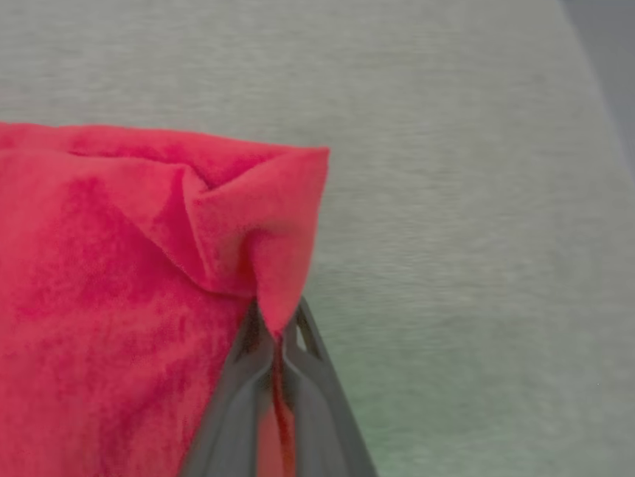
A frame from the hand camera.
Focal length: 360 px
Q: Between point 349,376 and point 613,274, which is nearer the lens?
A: Point 349,376
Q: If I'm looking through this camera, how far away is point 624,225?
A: Approx. 7.3in
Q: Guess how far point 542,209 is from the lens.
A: Approx. 7.2in
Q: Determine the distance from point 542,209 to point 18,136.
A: Approx. 9.2in
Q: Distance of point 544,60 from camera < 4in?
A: No
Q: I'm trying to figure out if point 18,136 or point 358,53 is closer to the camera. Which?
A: Point 18,136
